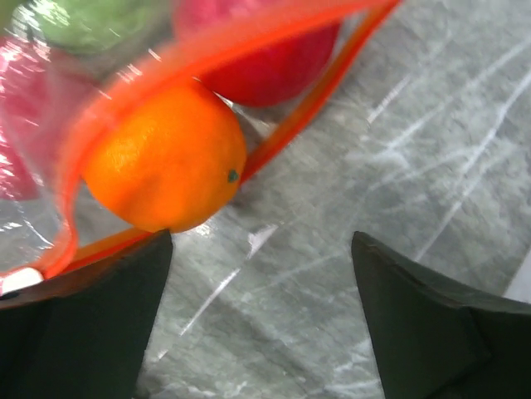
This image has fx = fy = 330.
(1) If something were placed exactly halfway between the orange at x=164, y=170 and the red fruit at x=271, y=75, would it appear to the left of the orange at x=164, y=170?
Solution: No.
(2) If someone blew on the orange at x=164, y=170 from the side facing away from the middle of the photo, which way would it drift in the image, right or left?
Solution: Right.
